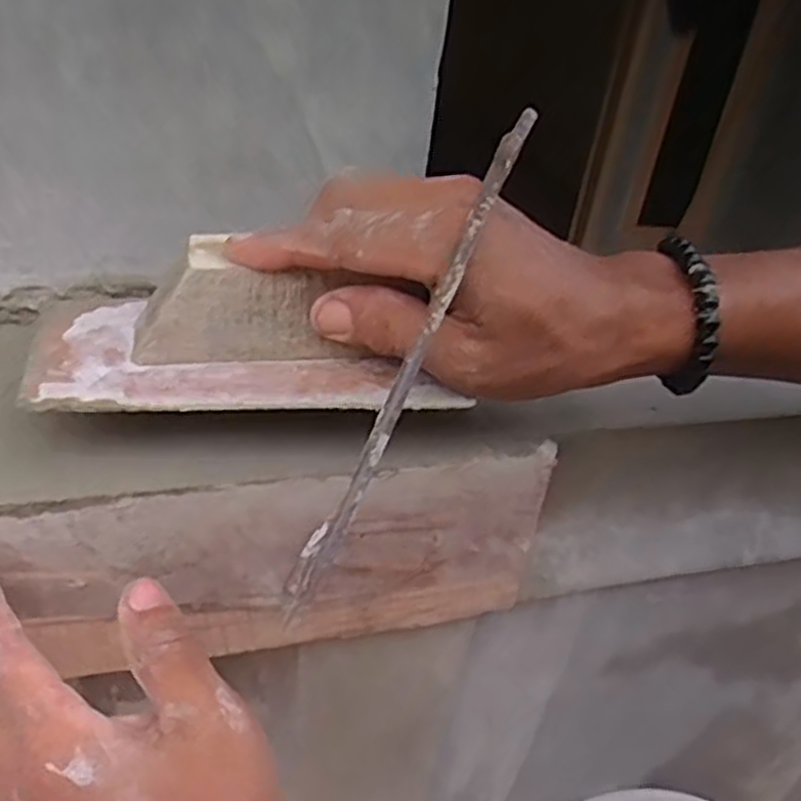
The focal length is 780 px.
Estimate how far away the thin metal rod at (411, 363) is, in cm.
24.7
